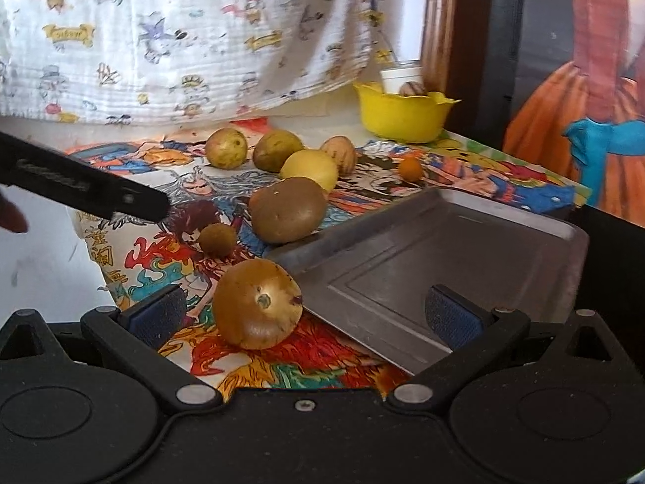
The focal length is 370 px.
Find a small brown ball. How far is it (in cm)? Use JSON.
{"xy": [217, 239], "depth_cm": 27.2}
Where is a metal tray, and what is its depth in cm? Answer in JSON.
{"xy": [440, 248], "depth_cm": 31.6}
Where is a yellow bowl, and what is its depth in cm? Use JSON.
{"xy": [403, 115], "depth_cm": 65.2}
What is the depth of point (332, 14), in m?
0.653
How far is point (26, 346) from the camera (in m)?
0.066
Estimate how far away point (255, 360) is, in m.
0.175
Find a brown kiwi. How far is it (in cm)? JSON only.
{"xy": [289, 209], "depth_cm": 27.9}
